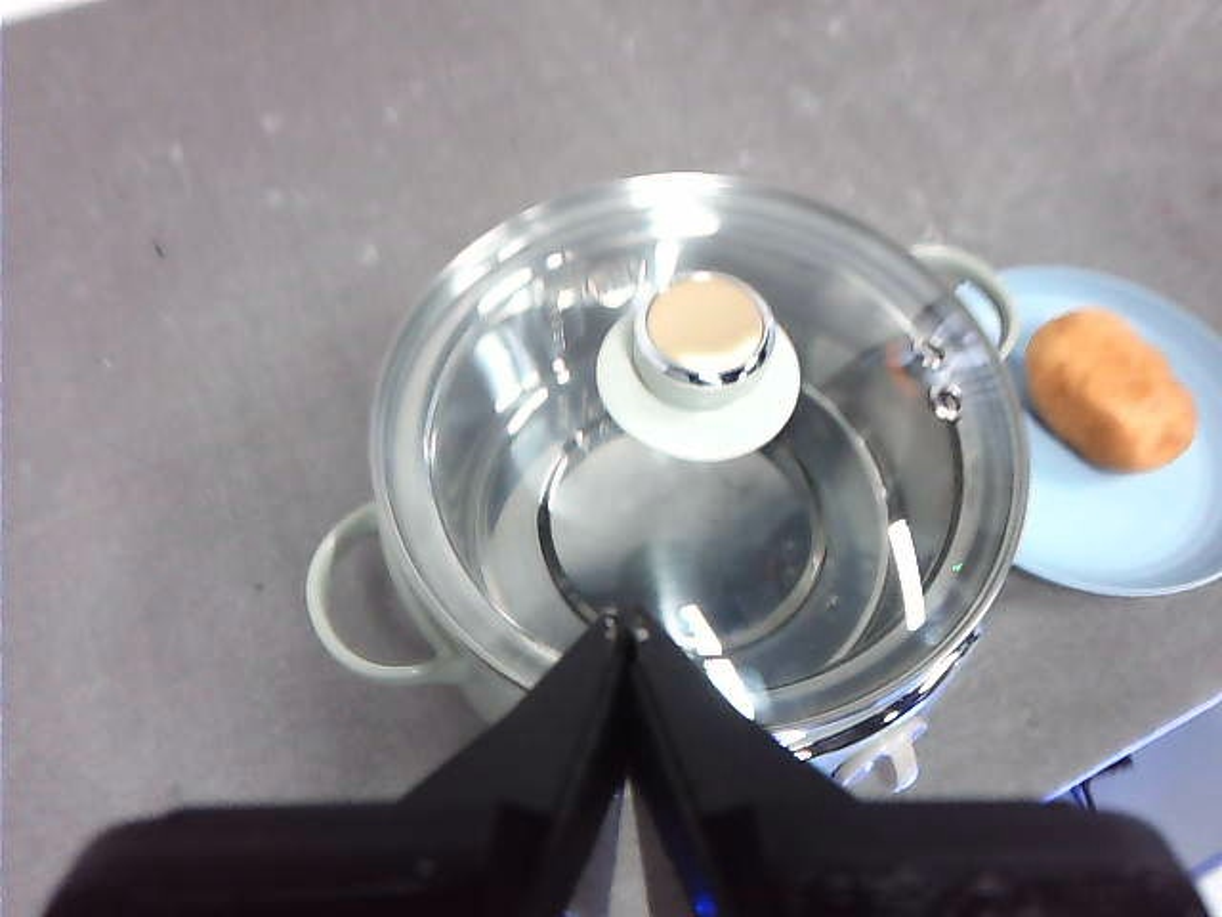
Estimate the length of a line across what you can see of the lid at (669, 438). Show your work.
Real span ≈ 24.1 cm
Opposite edges: (379, 393), (1022, 493)
Span in the image = √((1022 - 379)² + (493 - 393)²) = 651 px
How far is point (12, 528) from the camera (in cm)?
45.6
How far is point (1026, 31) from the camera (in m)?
0.656
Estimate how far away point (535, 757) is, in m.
0.086
